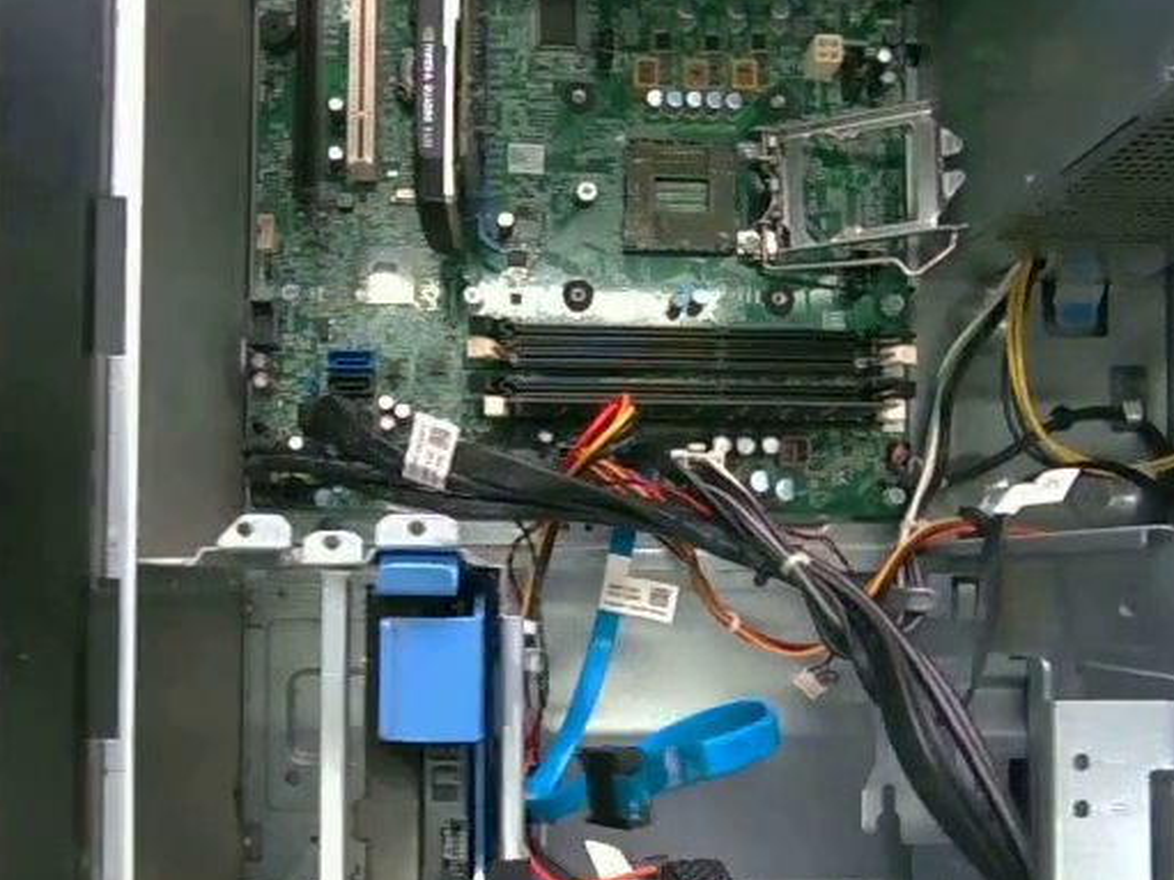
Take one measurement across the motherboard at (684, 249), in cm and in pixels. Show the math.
Physical size ≈ 24.5 cm
Endpoints: (253, 235), (930, 258)
Apparent size = √((930 - 253)² + (258 - 235)²) = 677 px
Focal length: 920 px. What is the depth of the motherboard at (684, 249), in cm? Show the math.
Distance = focal length × physical size / apparent size = 920 × 24.5 / 677 = 33.3 cm
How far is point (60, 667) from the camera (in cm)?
17.4
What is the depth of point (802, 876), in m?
0.348
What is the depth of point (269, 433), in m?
0.329
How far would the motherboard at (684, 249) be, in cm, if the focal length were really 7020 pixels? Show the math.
Distance = focal length × physical size / apparent size = 7020 × 24.5 / 677 = 254.0 cm
